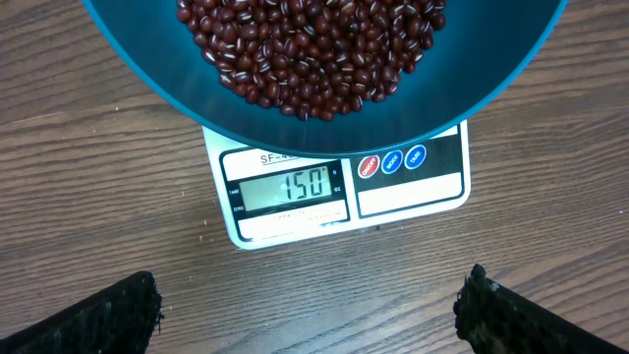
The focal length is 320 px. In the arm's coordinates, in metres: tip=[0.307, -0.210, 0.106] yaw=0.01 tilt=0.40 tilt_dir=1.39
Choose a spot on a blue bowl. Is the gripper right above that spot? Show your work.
Blue bowl: at (489, 39)
Spot straight below the gripper: (301, 222)
Error right in the image: about 0.072 m
Error up in the image: about 0.086 m
Image right, in the arm's axes = (cos(yaw), sin(yaw)) = (cos(0.01), sin(0.01)) = (1.000, 0.010)
Image up, in the arm's axes = (-sin(yaw), cos(yaw)) = (-0.010, 1.000)
Move = error right * image right + error up * image up = 0.072 * (1.000, 0.010) + 0.086 * (-0.010, 1.000) = (0.071, 0.087) m
Goal = tip + move = (0.307, -0.210) + (0.071, 0.087) = (0.378, -0.123) m
Distance to move = sqrt(0.071^2 + 0.087^2) = 0.112 m
Lined up (within 0.02 m)? 0.112 >= 0.02, so no
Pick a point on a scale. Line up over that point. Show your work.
Scale: at (293, 198)
Spot straight below the gripper: (301, 222)
Error right in the image: about -0.005 m
Error up in the image: about 0.015 m
Image right, in the arm's axes = (cos(yaw), sin(yaw)) = (cos(0.01), sin(0.01)) = (1.000, 0.010)
Image up, in the arm's axes = (-sin(yaw), cos(yaw)) = (-0.010, 1.000)
Move = error right * image right + error up * image up = -0.005 * (1.000, 0.010) + 0.015 * (-0.010, 1.000) = (-0.005, 0.015) m
Goal = tip + move = (0.307, -0.210) + (-0.005, 0.015) = (0.302, -0.195) m
Distance to move = sqrt((-0.005)^2 + 0.015^2) = 0.016 m
Already lined up (within 0.02 m)? 0.016 < 0.02, so yes
